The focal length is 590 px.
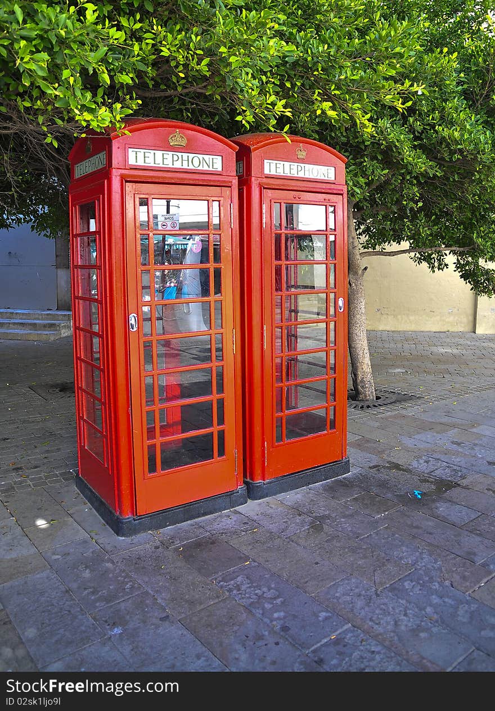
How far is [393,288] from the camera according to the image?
15.6 meters

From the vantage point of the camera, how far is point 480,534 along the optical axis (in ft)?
13.7

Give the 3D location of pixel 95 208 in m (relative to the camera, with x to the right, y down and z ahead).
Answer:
(-1.05, -1.01, 4.06)

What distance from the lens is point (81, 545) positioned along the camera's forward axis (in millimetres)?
4062

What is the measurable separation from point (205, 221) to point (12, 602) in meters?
2.76

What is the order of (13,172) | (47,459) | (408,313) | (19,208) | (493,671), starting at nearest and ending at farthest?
(493,671) → (47,459) → (13,172) → (19,208) → (408,313)

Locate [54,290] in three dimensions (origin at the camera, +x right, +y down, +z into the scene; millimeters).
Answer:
(-5497, -1840, 16719)

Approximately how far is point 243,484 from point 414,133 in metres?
4.54

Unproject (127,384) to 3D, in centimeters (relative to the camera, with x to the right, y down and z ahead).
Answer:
(-84, 20, 409)

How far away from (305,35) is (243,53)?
1079 millimetres

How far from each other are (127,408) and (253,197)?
1.84 metres

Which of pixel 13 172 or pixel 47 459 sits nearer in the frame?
pixel 47 459

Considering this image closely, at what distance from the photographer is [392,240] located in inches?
351

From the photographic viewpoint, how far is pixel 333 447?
524 cm

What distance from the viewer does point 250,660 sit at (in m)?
2.88

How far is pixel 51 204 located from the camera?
380 inches

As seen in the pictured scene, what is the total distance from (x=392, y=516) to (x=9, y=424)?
4860 mm

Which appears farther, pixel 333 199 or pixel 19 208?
pixel 19 208

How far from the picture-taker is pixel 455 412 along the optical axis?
7.50 m

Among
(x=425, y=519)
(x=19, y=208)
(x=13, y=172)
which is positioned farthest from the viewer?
(x=19, y=208)

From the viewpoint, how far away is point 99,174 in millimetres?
4012

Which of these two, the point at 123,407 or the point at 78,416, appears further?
the point at 78,416

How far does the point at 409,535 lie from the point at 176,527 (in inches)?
66.0
